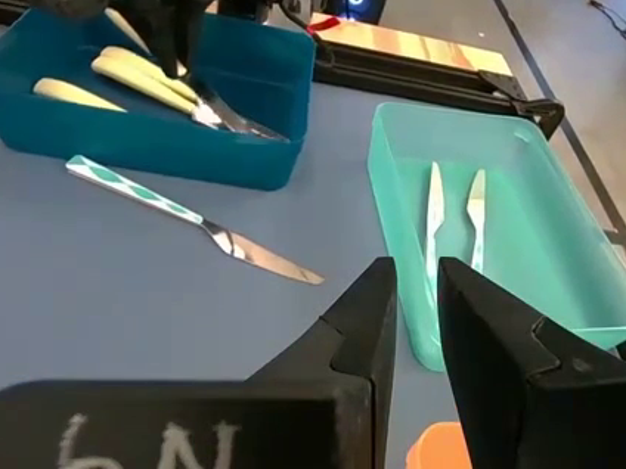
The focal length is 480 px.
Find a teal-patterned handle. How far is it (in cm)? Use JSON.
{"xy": [83, 167], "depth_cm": 39.5}
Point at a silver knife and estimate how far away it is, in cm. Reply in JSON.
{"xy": [241, 248], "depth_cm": 38.6}
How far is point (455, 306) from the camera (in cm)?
9.1
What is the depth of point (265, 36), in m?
0.517
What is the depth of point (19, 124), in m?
0.372
